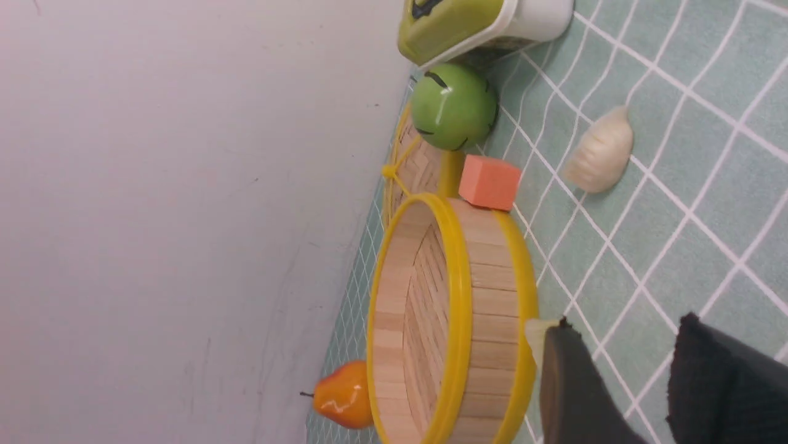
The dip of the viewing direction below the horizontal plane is 18 deg.
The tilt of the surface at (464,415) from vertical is 3 deg.
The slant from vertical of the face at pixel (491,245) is 2 deg.
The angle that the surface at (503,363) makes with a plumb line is 0 deg.
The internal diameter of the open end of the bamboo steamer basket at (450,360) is 0.218 meters.
